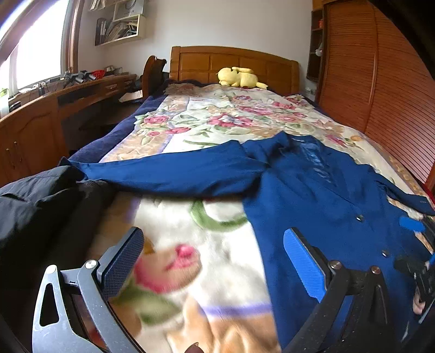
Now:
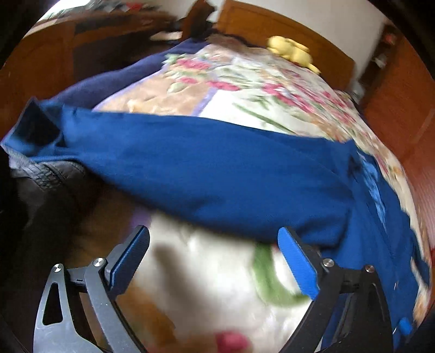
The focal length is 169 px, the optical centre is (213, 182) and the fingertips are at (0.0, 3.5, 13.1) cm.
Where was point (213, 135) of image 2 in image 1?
[168, 159]
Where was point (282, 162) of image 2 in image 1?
[207, 160]
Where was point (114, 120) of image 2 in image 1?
[113, 165]
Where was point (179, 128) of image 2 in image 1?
[149, 161]
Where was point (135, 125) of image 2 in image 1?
[126, 166]
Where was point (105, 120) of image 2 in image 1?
[108, 166]
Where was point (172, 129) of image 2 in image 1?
[146, 163]
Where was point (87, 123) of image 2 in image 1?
[98, 169]
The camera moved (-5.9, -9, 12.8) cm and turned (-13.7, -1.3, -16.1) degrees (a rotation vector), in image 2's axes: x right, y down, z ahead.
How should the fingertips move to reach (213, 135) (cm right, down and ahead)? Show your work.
Same point in image 1: (168, 159)
Lens distortion: too large to triangulate
Depth ≈ 15.1 cm
Right of the camera ≈ -0.1 cm
Down from the camera ≈ -4.4 cm
Offset = (right, down, depth) − fingertips = (-0.1, -4.4, 15.1) − (0.0, 3.5, 13.1) = (-0.1, -7.9, 2.0) cm
Is that point where the fingertips would close? no
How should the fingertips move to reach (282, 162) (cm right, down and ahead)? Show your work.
Same point in image 1: (207, 160)
Lens distortion: too large to triangulate
Depth ≈ 14.7 cm
Right of the camera ≈ 6.4 cm
Down from the camera ≈ -1.9 cm
Offset = (right, down, depth) − fingertips = (6.4, -1.9, 14.7) − (0.0, 3.5, 13.1) = (6.4, -5.4, 1.6) cm
Is that point where the fingertips would close? no
